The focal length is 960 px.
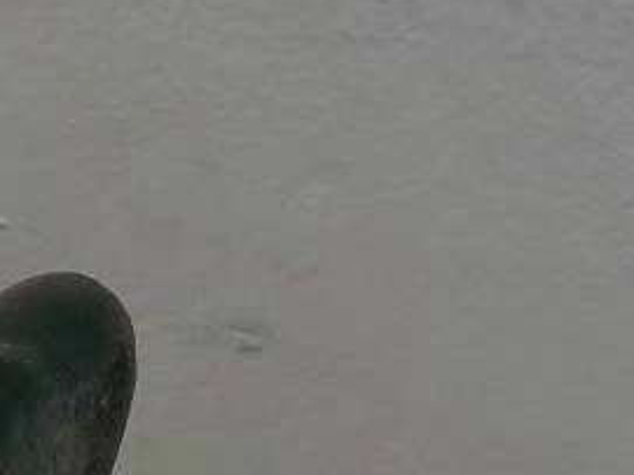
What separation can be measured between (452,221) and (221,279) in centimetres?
7.7

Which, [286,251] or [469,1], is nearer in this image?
[469,1]

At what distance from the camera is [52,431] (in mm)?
79

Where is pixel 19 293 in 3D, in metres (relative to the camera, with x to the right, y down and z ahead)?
(-0.030, 0.006, 0.096)

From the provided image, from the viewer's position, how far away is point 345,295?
0.941ft

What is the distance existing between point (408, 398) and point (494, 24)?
129 millimetres

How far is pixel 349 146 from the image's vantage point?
259mm

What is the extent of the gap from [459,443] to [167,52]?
0.509ft

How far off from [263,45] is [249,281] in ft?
0.256

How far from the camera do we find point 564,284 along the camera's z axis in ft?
0.870

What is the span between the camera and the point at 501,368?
28.7 centimetres

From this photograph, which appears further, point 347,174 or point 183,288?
point 183,288

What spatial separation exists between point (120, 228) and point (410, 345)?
96 mm

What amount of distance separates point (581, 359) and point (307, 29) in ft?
0.413

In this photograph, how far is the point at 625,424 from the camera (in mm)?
287

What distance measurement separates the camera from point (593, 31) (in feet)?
0.738

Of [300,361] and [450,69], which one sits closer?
[450,69]

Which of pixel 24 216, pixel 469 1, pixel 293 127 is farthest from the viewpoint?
pixel 24 216

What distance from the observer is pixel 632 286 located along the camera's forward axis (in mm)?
260

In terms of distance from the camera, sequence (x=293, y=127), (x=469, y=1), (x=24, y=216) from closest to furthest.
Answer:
(x=469, y=1) → (x=293, y=127) → (x=24, y=216)

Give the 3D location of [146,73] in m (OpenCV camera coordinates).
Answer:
(-0.047, -0.045, 0.261)

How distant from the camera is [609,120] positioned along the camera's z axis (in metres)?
0.236

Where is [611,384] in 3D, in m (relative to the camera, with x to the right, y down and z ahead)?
(0.089, 0.044, 0.280)
